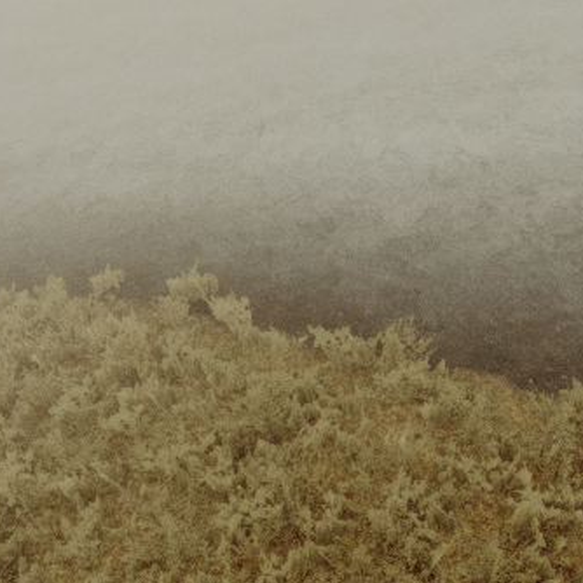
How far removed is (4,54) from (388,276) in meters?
15.0

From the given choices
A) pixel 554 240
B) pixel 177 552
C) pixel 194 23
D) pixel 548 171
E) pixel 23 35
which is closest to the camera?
pixel 177 552

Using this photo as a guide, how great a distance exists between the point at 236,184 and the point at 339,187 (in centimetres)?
178

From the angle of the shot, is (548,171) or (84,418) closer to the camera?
(84,418)

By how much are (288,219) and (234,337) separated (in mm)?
2391

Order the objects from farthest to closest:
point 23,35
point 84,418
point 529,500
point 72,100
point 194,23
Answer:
point 23,35
point 194,23
point 72,100
point 84,418
point 529,500

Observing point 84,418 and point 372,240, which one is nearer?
point 84,418

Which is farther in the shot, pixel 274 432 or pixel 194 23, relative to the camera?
pixel 194 23

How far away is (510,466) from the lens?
4.85m

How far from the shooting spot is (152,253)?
825cm

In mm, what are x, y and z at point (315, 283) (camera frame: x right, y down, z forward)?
(319, -143, 7306)

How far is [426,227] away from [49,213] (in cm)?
621

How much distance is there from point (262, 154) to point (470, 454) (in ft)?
21.4

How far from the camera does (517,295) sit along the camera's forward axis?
665 cm

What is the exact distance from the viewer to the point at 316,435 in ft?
17.7

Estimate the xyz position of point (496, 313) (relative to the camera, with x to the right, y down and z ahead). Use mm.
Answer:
(2404, 221, 6501)

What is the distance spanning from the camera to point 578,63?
35.8ft

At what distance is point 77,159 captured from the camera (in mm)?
10802

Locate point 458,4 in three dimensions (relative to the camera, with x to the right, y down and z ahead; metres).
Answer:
(4.63, -7.99, 14.42)

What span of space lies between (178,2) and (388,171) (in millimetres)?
13225

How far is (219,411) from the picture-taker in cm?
612

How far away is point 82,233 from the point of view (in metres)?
8.91

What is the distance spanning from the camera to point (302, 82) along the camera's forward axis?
12097 millimetres
